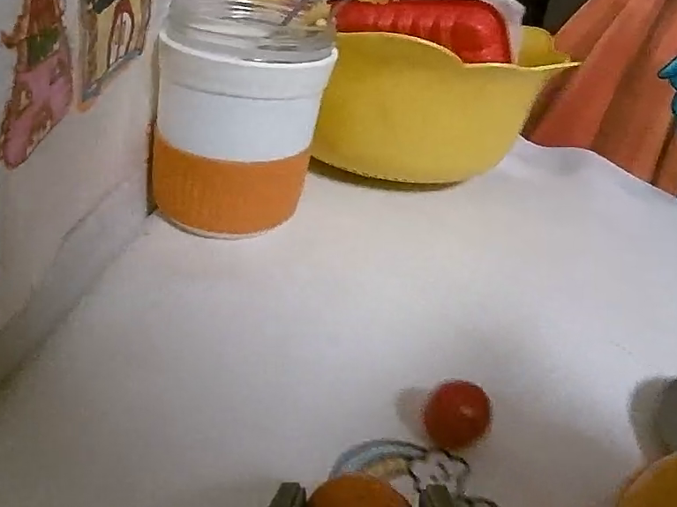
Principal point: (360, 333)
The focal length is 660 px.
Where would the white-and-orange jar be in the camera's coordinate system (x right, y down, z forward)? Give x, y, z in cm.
(-4.8, -11.1, 25.3)

